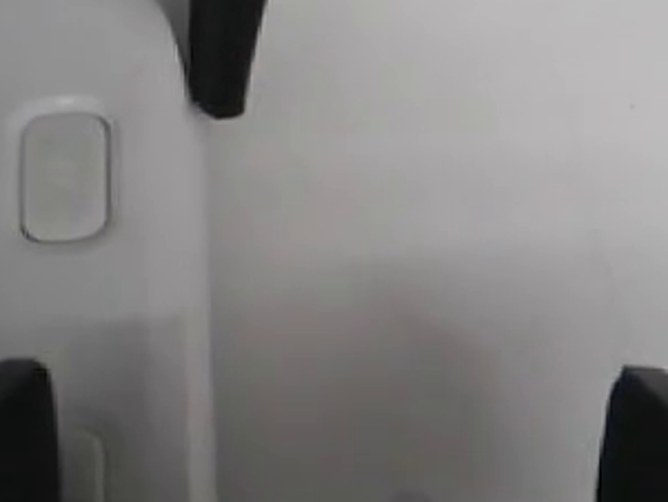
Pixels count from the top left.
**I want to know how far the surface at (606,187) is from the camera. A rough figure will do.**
17 centimeters

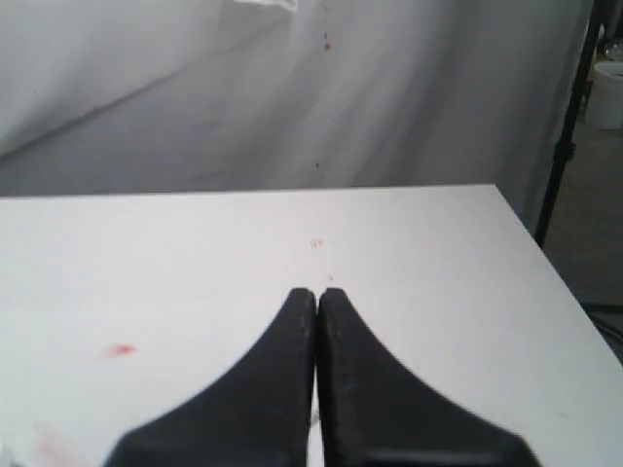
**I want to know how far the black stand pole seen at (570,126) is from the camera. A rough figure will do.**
96 centimeters

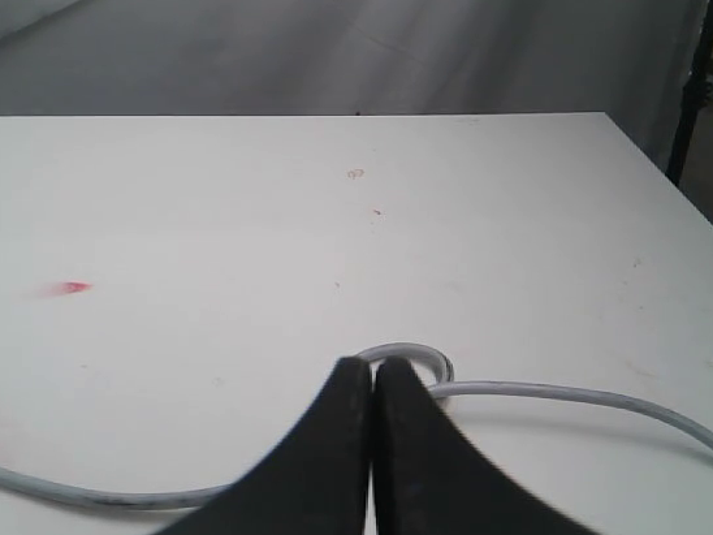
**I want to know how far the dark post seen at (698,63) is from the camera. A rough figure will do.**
92 centimeters

